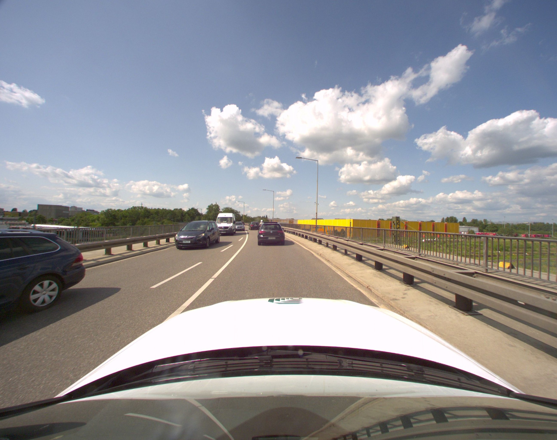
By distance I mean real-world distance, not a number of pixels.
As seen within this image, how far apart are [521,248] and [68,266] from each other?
968cm

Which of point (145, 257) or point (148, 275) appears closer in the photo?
point (148, 275)

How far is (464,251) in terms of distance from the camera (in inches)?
242

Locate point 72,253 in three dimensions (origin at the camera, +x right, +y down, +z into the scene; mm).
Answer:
(-4401, 718, 4359)

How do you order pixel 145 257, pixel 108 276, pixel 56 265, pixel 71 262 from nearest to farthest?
pixel 56 265 → pixel 71 262 → pixel 108 276 → pixel 145 257

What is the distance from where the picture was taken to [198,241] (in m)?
11.9

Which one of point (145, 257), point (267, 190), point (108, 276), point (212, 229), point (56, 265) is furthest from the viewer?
point (267, 190)

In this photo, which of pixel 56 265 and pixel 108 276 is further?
pixel 108 276

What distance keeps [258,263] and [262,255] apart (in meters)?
1.88

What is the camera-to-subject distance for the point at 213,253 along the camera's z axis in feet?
33.0

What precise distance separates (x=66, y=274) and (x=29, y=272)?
71 cm

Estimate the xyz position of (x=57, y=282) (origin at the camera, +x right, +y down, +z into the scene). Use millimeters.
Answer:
(-4315, 1201, 4003)

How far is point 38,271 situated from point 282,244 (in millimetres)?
10063

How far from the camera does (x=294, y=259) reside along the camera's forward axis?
8.05 meters

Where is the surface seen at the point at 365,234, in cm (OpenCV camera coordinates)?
(500, 93, 1258)

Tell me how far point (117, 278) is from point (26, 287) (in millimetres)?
2277

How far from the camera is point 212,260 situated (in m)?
8.11

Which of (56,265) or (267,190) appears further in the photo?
(267,190)

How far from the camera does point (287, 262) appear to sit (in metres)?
7.56

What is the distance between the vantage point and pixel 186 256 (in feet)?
30.5

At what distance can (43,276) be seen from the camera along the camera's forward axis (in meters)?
3.75

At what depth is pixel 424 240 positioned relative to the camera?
25.4 feet

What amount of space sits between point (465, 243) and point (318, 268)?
14.1ft
